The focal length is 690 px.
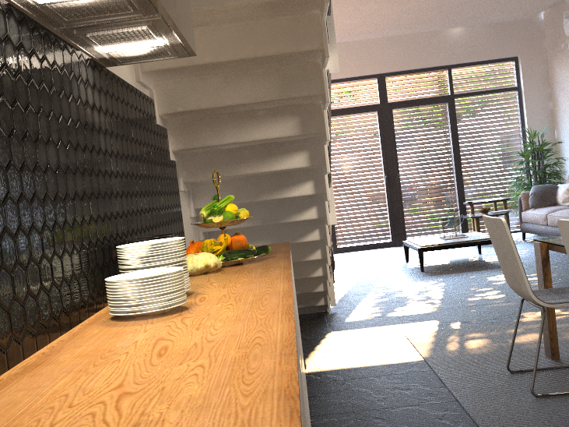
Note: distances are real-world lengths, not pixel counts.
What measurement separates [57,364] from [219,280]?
1.14 metres

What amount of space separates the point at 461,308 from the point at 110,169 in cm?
421

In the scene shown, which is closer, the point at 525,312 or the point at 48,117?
the point at 48,117

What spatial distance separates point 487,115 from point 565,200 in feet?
8.23

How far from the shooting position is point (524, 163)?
10623 millimetres

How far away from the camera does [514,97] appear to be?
11.7 m

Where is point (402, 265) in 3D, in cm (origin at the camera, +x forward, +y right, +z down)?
(919, 157, 69)

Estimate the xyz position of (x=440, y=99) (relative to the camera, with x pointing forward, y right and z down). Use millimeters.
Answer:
(11632, 2600, -1906)

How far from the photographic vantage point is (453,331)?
16.7 feet

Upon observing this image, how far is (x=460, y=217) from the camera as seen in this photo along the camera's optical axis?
8.91 metres

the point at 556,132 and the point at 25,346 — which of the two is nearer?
the point at 25,346

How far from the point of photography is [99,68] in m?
2.44

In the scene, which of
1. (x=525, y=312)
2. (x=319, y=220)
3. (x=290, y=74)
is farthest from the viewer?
(x=525, y=312)

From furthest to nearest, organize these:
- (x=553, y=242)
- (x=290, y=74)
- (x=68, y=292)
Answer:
(x=553, y=242), (x=290, y=74), (x=68, y=292)

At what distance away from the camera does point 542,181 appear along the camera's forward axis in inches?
434

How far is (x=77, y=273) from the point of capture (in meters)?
1.92

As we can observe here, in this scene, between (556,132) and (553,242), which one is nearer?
(553,242)

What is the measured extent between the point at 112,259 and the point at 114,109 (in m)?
0.63

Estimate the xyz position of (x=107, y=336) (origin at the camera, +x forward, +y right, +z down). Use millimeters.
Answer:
(1657, -431, 298)

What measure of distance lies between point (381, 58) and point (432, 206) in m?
2.61

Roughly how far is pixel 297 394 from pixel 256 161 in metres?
3.15

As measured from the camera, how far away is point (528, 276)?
718 centimetres

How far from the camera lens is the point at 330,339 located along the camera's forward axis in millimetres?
5315
